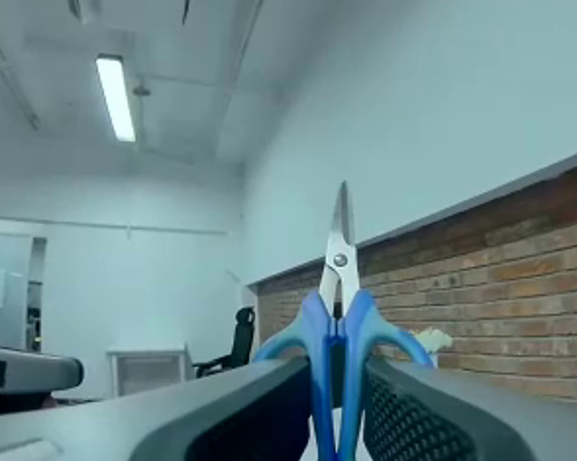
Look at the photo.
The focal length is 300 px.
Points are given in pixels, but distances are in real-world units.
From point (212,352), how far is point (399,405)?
3.74 metres
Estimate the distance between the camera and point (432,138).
0.90 metres
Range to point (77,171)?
3.39 metres
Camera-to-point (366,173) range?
1.28 metres
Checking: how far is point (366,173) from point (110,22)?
1.81 metres
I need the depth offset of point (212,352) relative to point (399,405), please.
3.34 metres
